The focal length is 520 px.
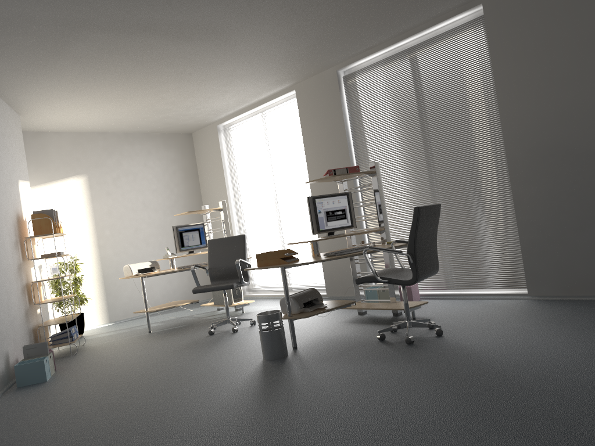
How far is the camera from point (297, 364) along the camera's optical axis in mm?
3890

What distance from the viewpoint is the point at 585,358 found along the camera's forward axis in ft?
10.0

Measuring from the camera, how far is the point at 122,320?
26.2ft

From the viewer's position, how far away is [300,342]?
4.65 metres

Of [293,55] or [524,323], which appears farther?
[293,55]

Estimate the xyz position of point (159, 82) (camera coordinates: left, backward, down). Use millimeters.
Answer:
(1648, -6152, -1675)

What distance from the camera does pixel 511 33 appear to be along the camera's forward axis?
4.87m

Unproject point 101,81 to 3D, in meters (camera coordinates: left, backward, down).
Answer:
(2.20, -5.81, -1.59)

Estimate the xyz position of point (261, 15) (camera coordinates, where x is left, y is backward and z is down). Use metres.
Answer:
(0.33, -4.70, -1.89)

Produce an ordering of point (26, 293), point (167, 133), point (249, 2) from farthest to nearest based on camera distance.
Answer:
point (167, 133) > point (26, 293) > point (249, 2)

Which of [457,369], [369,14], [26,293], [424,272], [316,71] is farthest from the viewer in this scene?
[316,71]

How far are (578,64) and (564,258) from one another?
1.73 metres

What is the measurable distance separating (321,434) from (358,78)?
481 centimetres

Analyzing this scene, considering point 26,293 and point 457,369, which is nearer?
point 457,369

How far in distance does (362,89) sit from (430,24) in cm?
116

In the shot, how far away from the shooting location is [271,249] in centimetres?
800

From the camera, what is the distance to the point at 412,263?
395 centimetres

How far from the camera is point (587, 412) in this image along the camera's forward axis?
2326 mm

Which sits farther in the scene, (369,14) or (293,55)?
(293,55)

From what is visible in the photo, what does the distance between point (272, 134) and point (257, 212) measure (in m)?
1.25

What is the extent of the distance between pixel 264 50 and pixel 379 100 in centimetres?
152

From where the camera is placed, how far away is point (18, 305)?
5343 mm

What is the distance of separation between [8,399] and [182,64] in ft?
12.0
